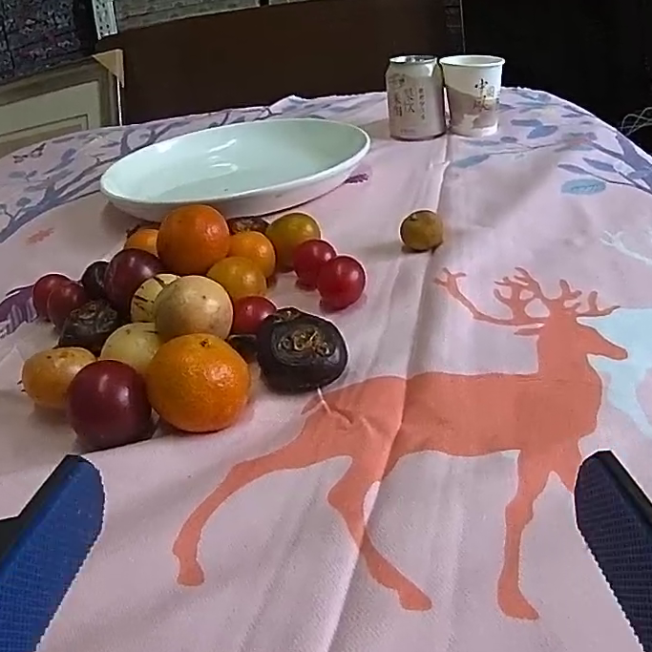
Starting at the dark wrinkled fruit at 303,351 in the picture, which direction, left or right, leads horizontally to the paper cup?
Right
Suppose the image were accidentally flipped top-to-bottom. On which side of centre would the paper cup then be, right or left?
Right
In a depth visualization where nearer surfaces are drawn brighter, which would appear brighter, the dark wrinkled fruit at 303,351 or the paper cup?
The dark wrinkled fruit
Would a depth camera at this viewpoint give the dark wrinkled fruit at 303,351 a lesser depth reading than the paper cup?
Yes
